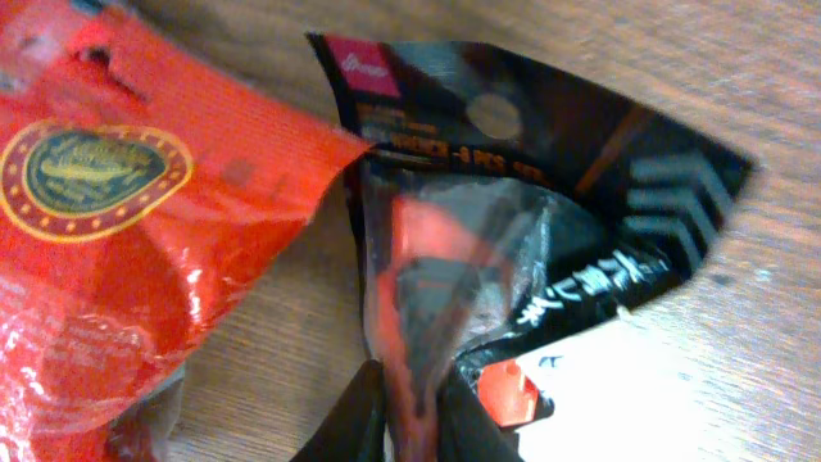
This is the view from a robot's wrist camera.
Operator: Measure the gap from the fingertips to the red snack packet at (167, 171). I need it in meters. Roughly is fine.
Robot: About 0.07 m.
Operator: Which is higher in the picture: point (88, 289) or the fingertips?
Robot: Point (88, 289).
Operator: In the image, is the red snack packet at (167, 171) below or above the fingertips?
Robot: Above.
